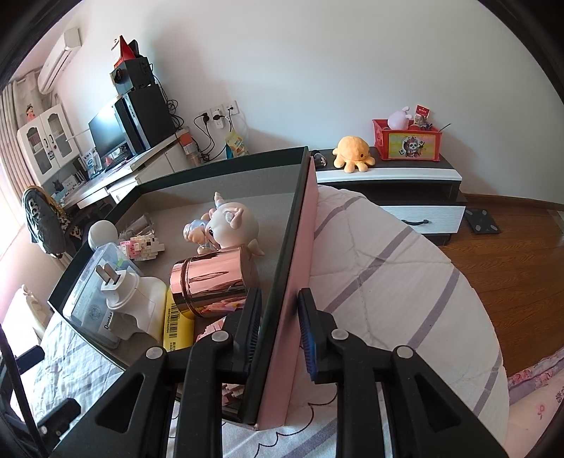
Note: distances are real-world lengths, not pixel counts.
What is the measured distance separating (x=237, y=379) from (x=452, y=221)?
3.943ft

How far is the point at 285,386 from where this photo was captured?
95 millimetres

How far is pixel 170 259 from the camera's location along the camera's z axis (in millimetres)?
218

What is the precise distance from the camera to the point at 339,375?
6.3 cm

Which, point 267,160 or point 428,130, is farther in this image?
point 428,130

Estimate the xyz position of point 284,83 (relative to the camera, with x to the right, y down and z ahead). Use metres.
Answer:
(0.038, -0.831, 0.921)

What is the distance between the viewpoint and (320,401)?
96 millimetres

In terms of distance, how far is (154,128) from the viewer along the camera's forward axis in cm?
95.9

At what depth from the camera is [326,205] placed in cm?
22.2

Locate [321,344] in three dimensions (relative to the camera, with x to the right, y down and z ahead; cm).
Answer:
(1.6, 3.7, 7.1)

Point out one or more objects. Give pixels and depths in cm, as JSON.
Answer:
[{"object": "rose-gold tin", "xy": [212, 282], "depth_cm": 12.8}, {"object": "yellow pack", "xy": [178, 326], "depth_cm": 13.7}, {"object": "pale horned doll", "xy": [229, 222], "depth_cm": 15.0}]

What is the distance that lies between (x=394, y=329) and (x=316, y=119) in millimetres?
1177

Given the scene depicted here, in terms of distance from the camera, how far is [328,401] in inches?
3.74

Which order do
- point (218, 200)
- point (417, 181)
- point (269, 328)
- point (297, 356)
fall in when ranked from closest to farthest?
point (269, 328)
point (297, 356)
point (218, 200)
point (417, 181)

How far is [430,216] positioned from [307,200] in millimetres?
998

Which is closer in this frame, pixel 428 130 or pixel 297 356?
pixel 297 356

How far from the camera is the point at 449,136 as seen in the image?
86.5 centimetres

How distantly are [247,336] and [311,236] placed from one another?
0.115 meters
